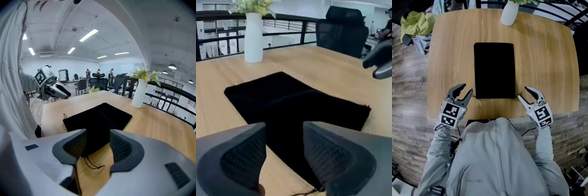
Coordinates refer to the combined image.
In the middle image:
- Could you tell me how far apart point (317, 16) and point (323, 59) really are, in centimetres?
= 567.2
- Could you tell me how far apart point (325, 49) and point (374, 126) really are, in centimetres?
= 77.0
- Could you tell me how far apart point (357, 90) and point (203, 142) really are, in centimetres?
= 47.2
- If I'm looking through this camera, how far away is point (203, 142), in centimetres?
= 7.0
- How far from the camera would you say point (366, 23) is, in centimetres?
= 430.4
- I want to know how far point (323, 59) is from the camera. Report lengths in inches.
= 26.7
